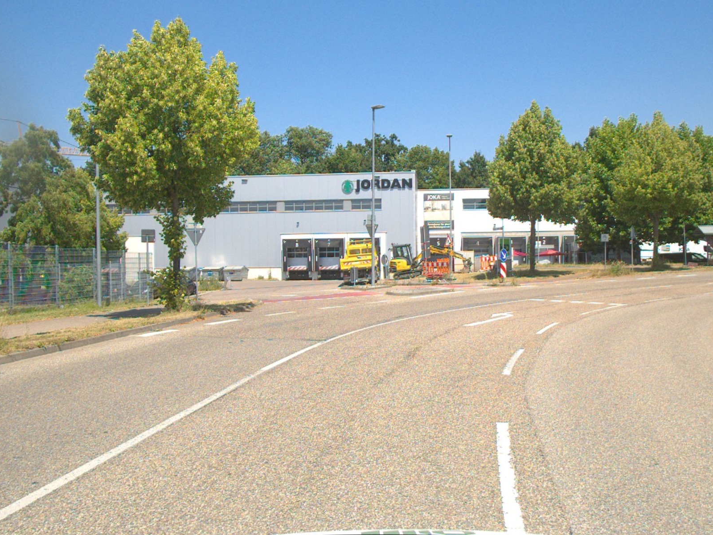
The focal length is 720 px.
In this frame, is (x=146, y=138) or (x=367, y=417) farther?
(x=146, y=138)

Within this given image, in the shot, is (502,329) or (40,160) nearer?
(502,329)

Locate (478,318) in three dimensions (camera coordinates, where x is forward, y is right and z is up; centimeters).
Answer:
(1852, 316, -127)

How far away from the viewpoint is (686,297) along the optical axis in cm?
2690

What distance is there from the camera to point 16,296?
21806 mm

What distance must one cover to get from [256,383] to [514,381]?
3269 millimetres

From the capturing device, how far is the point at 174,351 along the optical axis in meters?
12.1

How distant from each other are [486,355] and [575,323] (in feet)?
21.7

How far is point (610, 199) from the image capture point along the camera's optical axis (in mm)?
54169

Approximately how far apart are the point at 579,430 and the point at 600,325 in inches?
426

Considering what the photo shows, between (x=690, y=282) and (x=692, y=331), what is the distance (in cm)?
2072

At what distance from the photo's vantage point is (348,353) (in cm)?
1195

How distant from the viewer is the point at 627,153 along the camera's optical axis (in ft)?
150

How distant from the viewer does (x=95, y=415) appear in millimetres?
7227

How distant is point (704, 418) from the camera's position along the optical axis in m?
6.92

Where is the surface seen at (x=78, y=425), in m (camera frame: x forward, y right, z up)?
(6.73, -2.56, -1.38)

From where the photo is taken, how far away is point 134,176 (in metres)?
17.3

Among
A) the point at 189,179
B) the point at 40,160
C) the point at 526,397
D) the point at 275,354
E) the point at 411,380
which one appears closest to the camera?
the point at 526,397

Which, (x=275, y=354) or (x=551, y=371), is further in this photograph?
(x=275, y=354)

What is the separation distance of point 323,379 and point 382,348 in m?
3.28

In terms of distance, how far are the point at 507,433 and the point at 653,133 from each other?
42.5 meters

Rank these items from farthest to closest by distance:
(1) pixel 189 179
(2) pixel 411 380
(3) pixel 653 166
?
(3) pixel 653 166 > (1) pixel 189 179 > (2) pixel 411 380

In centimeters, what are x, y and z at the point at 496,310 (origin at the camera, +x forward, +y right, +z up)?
(2138, 418, -123)
